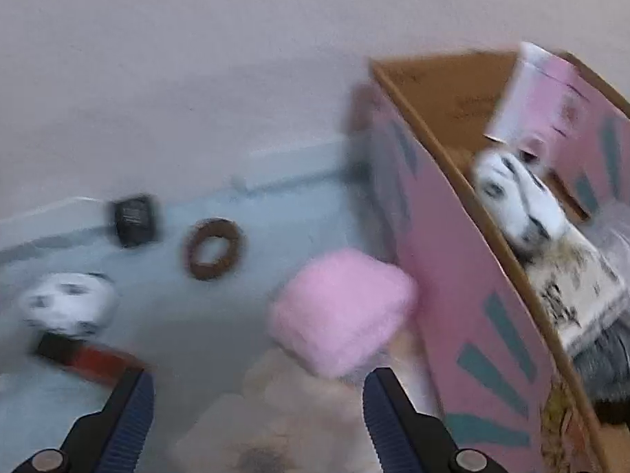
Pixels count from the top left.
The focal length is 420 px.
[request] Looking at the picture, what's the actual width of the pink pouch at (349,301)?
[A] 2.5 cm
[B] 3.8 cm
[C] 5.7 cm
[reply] C
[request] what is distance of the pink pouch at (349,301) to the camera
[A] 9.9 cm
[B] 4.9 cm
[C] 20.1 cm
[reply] C
